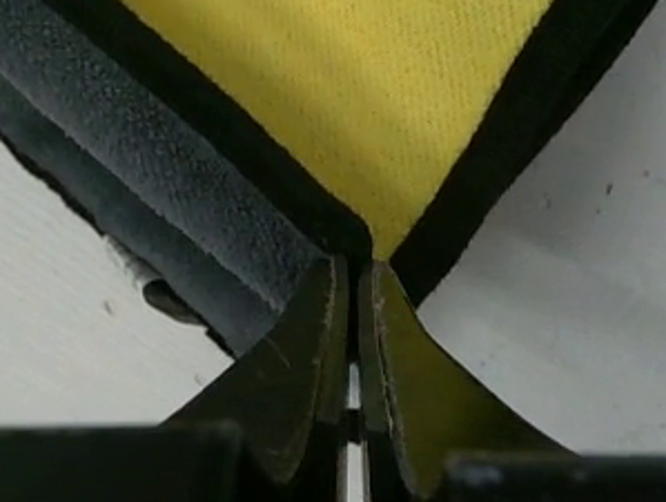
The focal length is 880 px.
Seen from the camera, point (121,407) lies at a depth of 10.1 in.
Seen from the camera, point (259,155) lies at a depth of 6.3 in.
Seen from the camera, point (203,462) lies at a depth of 1.4 in.
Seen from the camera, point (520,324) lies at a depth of 8.0 in.
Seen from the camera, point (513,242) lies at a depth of 7.8 in.
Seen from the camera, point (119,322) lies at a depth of 9.7 in.
